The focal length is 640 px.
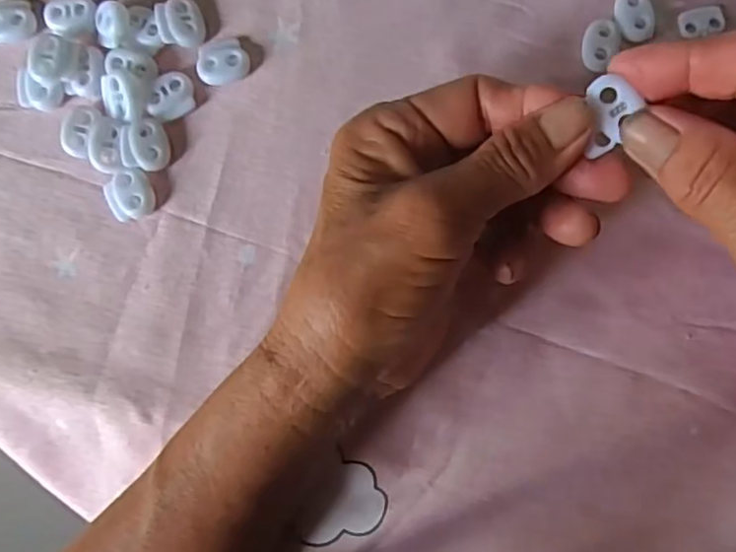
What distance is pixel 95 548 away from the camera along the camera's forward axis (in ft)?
0.764

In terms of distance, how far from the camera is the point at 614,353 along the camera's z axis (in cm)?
25.0

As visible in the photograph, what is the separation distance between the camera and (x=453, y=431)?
0.255 m

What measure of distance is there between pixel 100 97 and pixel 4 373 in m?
0.123

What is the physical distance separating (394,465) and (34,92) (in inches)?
8.59

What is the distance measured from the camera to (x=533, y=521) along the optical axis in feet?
0.802

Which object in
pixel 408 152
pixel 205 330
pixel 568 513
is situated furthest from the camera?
pixel 205 330

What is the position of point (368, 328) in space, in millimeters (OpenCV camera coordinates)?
(1, 16, 193)

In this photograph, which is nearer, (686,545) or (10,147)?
(686,545)

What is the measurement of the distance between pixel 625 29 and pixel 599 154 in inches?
3.68

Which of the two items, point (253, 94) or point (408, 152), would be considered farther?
point (253, 94)

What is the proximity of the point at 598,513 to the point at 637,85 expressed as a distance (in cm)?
15.8

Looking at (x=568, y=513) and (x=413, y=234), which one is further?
(x=568, y=513)

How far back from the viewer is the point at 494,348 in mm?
257

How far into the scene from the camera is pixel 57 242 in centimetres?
28.6

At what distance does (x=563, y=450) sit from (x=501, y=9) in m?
0.187

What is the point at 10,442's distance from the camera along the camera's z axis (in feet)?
0.996

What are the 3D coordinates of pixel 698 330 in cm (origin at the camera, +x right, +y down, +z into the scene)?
(13.3, 2.2, 24.7)

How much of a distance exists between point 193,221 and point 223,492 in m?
0.117

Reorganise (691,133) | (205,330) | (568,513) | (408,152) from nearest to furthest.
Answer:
1. (691,133)
2. (408,152)
3. (568,513)
4. (205,330)

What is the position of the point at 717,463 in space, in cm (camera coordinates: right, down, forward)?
(13.5, 7.2, 23.4)

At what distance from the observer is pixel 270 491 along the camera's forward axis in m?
0.229

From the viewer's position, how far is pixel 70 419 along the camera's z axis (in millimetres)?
286
